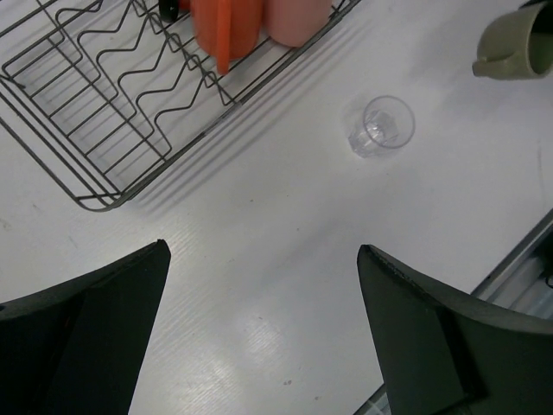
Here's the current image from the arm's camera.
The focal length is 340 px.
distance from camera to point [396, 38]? 47.9 cm
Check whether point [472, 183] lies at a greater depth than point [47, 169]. yes
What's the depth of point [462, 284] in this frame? 45.1 cm
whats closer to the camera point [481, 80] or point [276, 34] point [276, 34]
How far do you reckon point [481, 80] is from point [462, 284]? 29.6 cm
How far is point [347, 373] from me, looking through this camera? 41.5 cm
